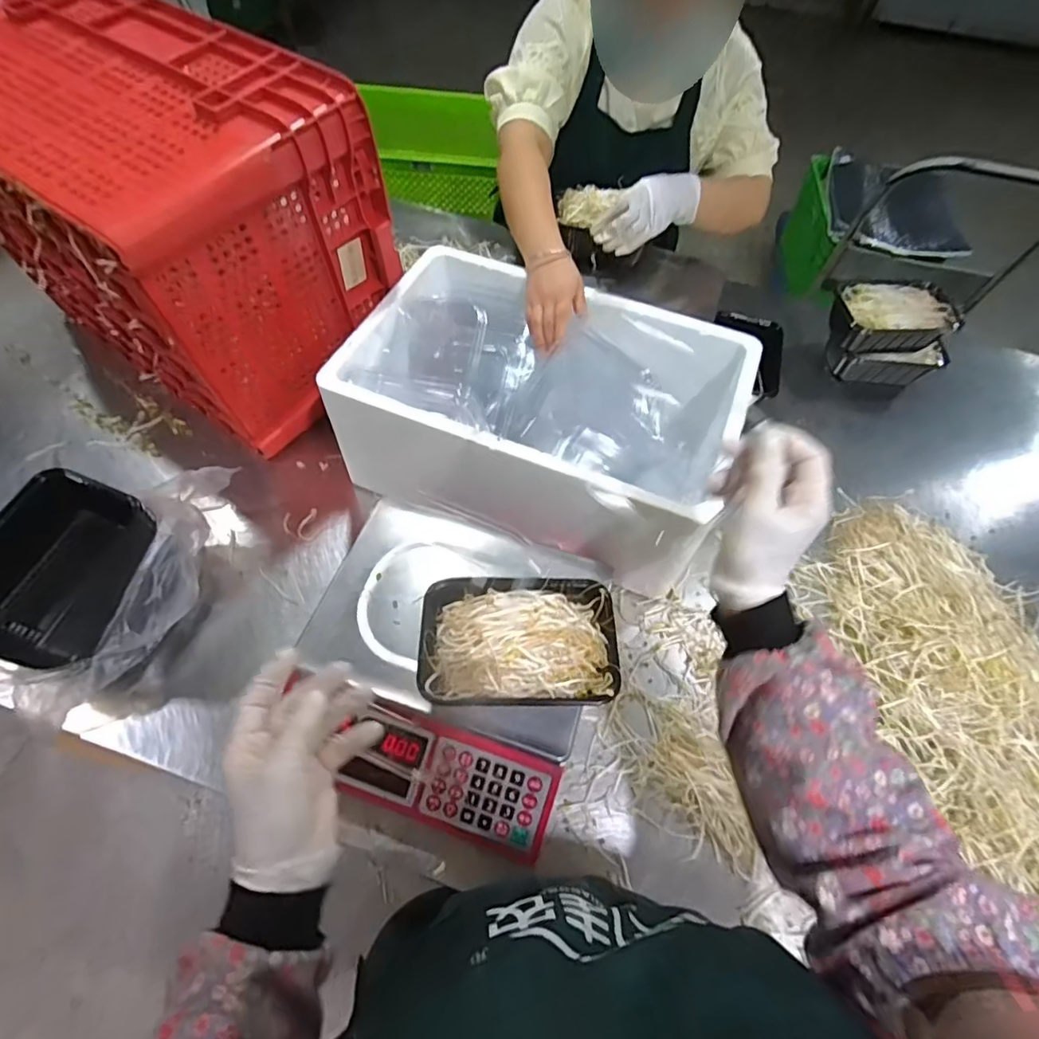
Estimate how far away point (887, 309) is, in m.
0.844
